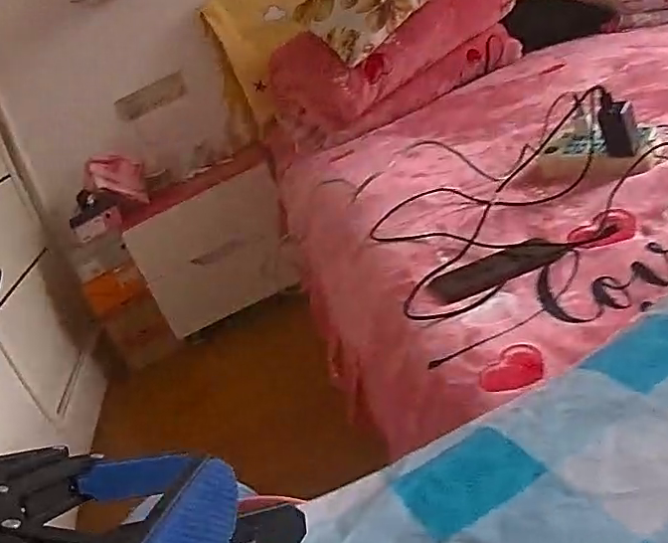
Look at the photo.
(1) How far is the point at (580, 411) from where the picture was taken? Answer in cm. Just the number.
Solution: 25.3
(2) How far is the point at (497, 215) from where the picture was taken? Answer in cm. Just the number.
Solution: 75.5
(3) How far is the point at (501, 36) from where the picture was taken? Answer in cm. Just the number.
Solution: 167.3
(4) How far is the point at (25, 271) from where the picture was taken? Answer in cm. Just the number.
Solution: 182.4
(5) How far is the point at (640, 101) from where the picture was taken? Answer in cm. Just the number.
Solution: 95.5
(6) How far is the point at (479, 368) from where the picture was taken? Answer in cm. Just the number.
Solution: 45.9
